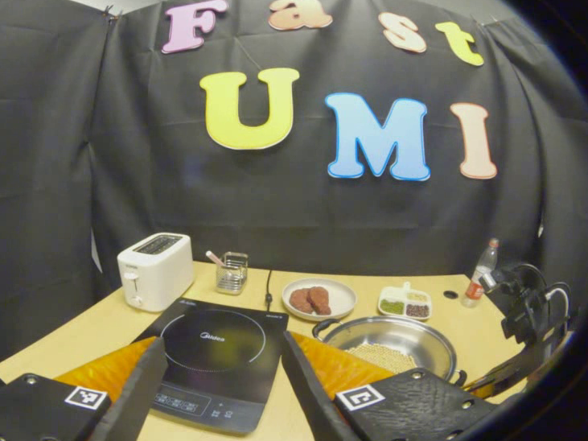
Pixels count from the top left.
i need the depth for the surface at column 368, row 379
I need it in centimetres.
9.8 cm
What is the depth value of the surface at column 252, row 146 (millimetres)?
844 mm
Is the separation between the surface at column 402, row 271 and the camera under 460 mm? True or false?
False
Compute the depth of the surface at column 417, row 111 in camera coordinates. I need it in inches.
31.4 in
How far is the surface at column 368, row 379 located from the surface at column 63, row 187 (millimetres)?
1127 mm
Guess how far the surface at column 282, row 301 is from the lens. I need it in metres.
0.712 m
